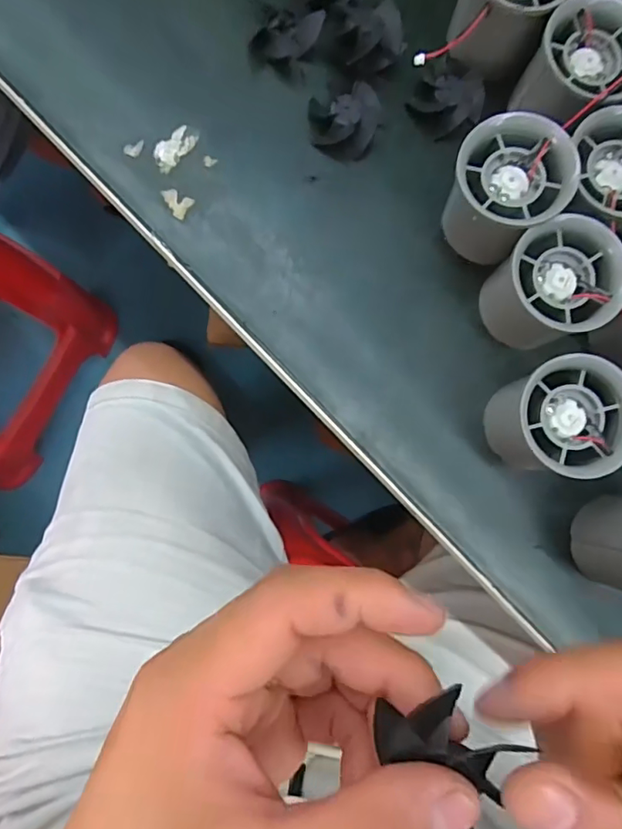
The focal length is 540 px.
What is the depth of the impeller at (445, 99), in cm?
30.4
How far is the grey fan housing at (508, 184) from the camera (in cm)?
27.4
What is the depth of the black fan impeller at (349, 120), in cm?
30.0
